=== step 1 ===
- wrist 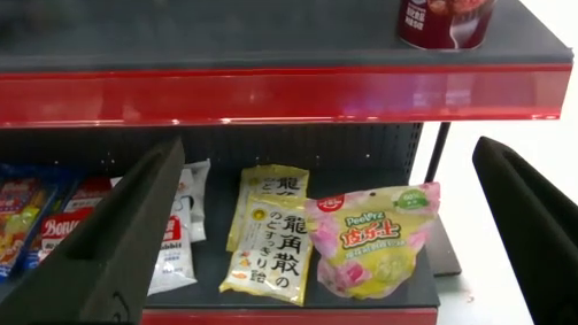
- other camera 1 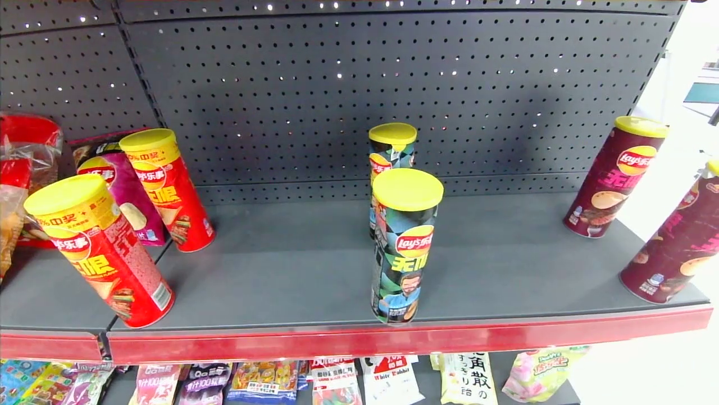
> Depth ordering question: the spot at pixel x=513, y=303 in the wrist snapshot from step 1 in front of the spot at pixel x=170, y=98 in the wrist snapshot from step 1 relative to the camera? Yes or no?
No
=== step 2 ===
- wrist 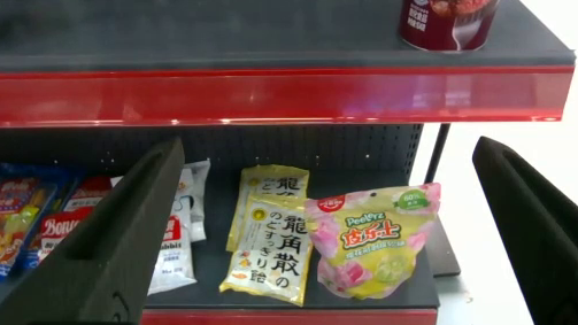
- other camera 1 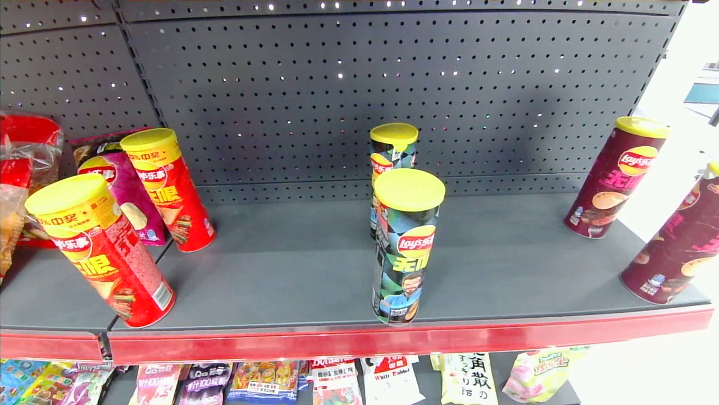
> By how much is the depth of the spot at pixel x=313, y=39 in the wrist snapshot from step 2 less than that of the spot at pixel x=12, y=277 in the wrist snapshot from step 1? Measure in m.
0.344 metres
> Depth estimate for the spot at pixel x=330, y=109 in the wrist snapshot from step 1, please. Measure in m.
0.273 metres
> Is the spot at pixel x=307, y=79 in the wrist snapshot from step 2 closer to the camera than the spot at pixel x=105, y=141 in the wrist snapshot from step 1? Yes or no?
Yes
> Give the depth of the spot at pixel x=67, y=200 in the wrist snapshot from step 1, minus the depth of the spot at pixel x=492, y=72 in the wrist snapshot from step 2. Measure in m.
0.469 metres
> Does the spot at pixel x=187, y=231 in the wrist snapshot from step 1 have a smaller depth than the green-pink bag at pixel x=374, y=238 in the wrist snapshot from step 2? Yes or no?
No
